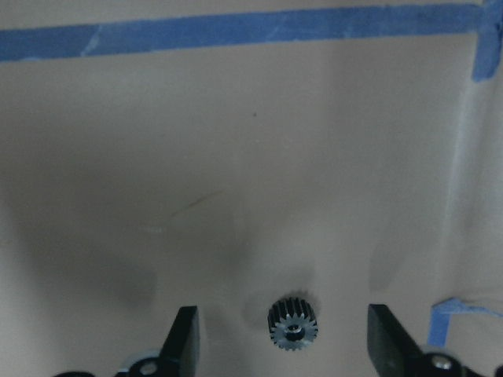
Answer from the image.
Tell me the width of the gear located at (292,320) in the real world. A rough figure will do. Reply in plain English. The width across the gear located at (292,320) works out to 2 cm.
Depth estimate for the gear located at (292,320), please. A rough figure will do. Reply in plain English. The gear located at (292,320) sits 16 cm from the camera.
